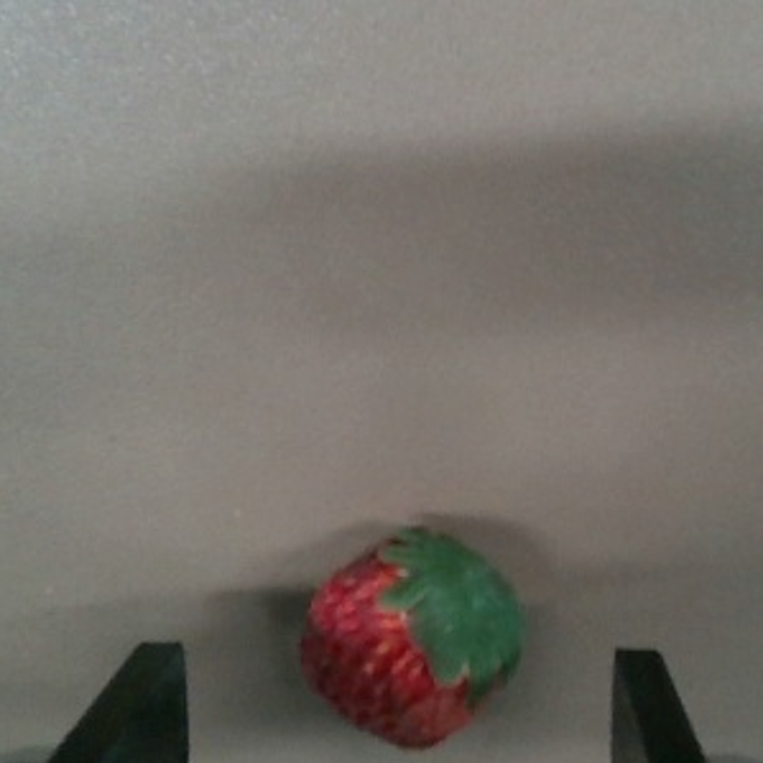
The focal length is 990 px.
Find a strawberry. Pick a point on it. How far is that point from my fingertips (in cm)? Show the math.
Where the fingertips would meet: pixel (405, 690), depth: about 16.4 cm
Strawberry: pixel (409, 644), depth: about 14.9 cm
Ahead = object depth - fingertip depth = 14.9 - 16.4 = -1.5 cm
Right of the fingertips: about 0.2 cm
Down from the fingertips: about -1.2 cm
Distance = sqrt(ahead^2 + right^2 + down^2) = sqrt((-1.5)^2 + 0.2^2 + (-1.2)^2) = 1.9 cm
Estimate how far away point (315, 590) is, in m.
0.174
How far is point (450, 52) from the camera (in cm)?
15.2
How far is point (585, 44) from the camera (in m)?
0.152
